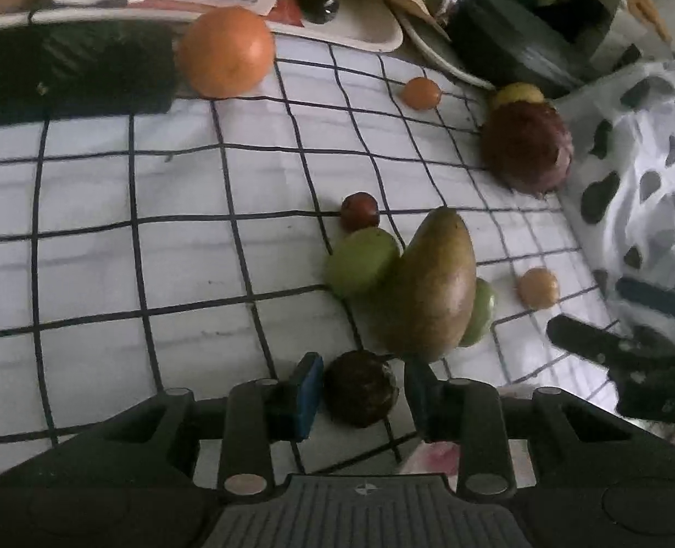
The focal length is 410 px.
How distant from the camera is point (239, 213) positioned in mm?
169

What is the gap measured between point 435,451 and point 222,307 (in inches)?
3.95

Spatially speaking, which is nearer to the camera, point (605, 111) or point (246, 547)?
point (246, 547)

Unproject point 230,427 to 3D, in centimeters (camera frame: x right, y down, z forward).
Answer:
(-2.3, 3.2, 8.0)

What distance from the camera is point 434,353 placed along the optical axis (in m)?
0.161

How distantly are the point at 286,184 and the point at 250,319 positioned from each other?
68 mm

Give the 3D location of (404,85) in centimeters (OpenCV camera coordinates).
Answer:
(4.5, -13.0, 25.9)

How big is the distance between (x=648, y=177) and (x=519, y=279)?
0.208 m

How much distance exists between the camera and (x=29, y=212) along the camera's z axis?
0.125 meters

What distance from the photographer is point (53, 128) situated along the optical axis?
0.140 metres

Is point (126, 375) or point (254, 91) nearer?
point (126, 375)

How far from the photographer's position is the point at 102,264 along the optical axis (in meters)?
0.134

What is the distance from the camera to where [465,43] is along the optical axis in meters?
0.303

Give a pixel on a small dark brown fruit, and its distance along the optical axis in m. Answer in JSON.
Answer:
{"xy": [361, 390], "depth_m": 0.144}

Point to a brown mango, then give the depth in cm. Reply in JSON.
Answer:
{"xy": [434, 289], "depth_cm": 15.5}

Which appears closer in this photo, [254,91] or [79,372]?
[79,372]

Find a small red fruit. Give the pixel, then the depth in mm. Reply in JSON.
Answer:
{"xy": [360, 212], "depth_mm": 185}

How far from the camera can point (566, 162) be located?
24.5cm

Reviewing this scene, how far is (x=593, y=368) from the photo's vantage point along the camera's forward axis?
25.0 cm

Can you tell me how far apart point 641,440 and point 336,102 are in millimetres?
222
